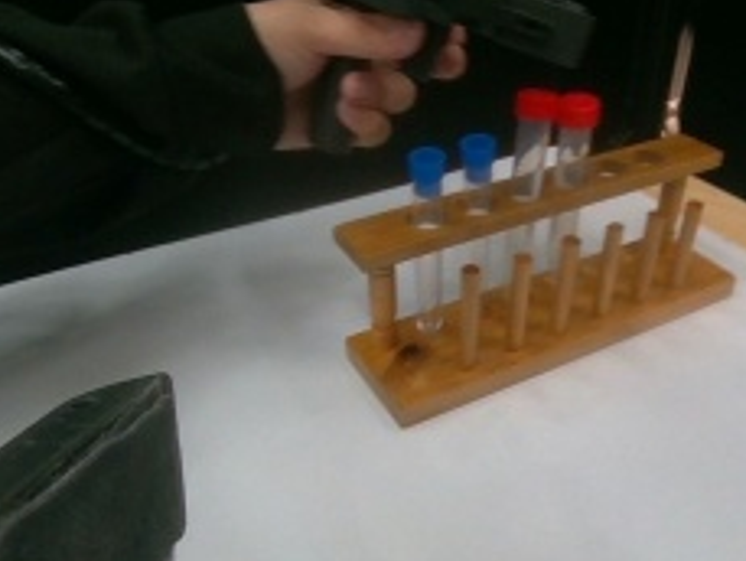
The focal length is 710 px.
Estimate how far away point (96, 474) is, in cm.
7.0
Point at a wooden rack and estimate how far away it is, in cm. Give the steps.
Pixel: (535, 321)
Opposite edges: (368, 326), (697, 232)
Size in the image = √((697 − 368)² + (326 − 232)²) = 342 px
Physical size ≈ 19.8 cm
Distance = focal length × physical size ÷ size in the image = 710 × 19.8 ÷ 342 = 41.1 cm
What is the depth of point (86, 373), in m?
0.394
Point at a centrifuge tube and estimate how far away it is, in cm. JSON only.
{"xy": [425, 158], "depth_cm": 32.9}
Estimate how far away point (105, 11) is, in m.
0.324
